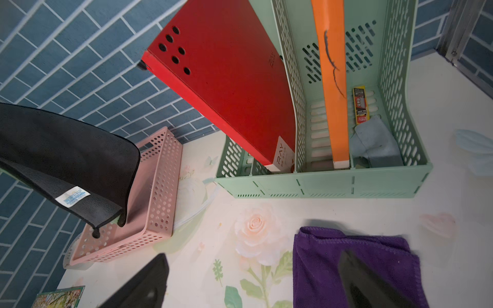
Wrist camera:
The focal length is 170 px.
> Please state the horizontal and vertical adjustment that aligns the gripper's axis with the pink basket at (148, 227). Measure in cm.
You'd move 22.1 cm left and 20.6 cm down.
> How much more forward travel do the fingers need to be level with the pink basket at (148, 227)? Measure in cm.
I'd say 21.1 cm.
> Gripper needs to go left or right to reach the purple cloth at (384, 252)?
right
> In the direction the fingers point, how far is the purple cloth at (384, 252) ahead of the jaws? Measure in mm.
Around 103 mm forward.
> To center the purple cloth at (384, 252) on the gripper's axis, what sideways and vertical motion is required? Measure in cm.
Shift 19.3 cm right and 13.4 cm down.
